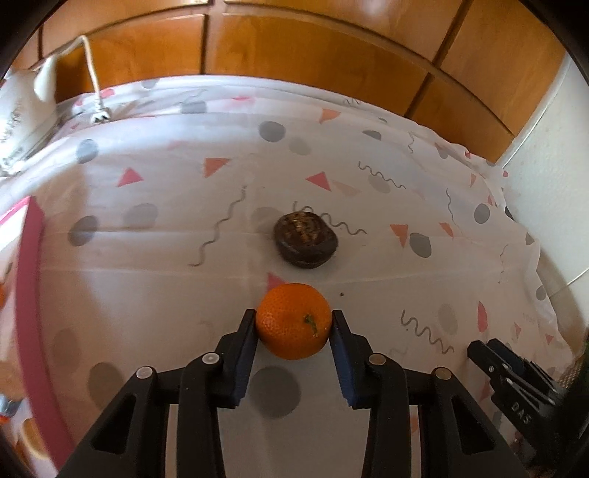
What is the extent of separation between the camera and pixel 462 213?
9.66 inches

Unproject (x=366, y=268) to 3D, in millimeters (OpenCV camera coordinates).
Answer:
(58, 10, 172)

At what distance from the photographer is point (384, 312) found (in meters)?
0.155

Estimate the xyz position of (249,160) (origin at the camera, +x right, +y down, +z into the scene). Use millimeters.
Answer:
(-42, -93, 204)

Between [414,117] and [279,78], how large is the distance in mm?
276

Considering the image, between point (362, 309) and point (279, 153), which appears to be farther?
point (279, 153)

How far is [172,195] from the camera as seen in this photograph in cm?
16.2

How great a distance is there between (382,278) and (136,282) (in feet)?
0.589

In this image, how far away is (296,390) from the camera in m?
0.114

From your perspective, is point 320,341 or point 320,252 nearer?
point 320,341

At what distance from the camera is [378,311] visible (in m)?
0.154

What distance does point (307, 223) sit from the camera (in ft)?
0.502

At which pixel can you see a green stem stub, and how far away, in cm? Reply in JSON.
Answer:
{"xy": [310, 320], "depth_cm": 9.8}

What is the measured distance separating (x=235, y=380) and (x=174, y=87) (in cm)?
38.5

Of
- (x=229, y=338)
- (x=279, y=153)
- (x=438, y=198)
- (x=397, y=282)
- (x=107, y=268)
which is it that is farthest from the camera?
(x=438, y=198)

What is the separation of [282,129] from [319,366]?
23.8 centimetres

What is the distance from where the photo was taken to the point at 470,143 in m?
0.378

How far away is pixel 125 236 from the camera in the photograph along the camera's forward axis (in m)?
0.132
